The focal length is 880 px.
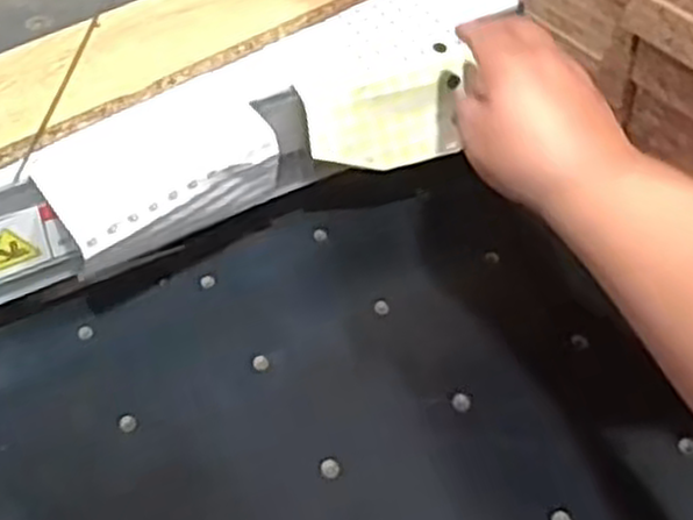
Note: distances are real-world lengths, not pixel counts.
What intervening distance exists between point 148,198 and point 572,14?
0.936 ft

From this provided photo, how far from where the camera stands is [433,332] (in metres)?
0.543

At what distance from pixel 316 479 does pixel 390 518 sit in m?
0.040

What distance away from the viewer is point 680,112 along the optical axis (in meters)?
0.519

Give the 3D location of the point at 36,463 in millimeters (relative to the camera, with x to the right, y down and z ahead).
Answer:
(-165, 107, 470)

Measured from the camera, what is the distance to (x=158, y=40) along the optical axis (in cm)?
53.1

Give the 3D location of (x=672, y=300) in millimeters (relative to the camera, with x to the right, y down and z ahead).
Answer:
(124, 13, 371)

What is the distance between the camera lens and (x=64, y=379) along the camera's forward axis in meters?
0.507

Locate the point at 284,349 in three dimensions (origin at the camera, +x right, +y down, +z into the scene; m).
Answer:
(-0.038, 0.051, 0.530)

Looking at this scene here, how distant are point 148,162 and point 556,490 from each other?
0.883 ft

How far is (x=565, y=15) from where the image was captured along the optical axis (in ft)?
1.836

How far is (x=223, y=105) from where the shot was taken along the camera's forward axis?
51.4cm

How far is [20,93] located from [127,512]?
0.783 feet

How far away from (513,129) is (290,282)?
0.191m

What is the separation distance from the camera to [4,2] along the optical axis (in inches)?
23.17

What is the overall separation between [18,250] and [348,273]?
0.673 feet

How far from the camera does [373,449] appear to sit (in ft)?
1.602

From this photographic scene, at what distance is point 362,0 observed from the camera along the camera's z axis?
59.1 cm
